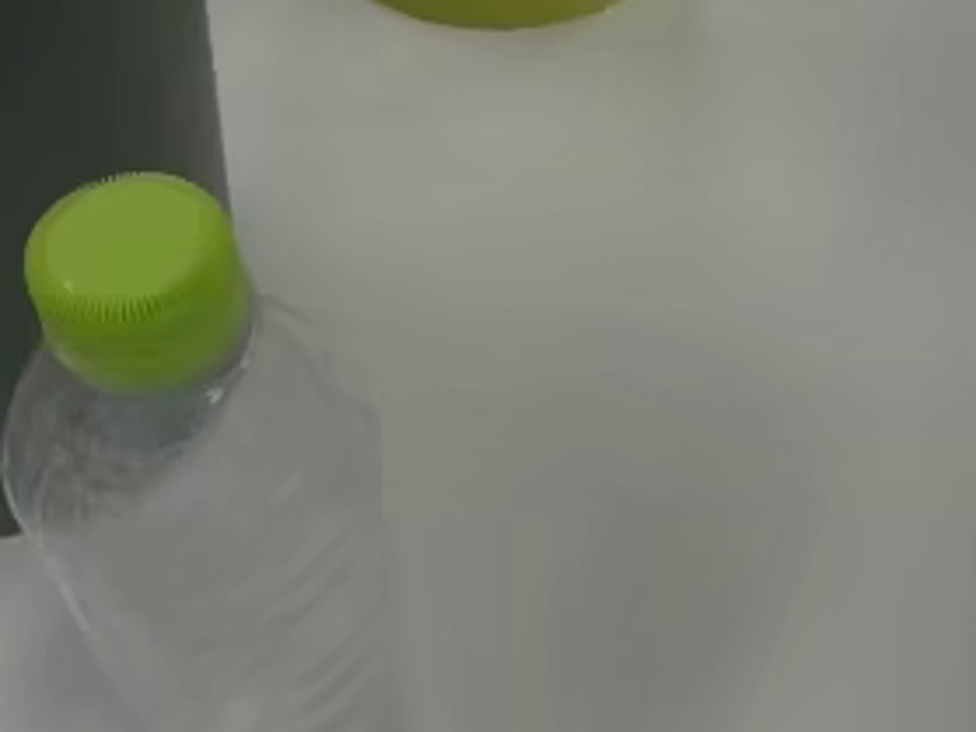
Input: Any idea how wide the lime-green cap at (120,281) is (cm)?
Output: 2.9 cm
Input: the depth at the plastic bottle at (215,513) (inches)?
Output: 9.0 in
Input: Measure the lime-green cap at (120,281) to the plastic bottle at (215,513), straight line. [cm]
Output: 4.6 cm
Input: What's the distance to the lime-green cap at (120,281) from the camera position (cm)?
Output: 19.5 cm
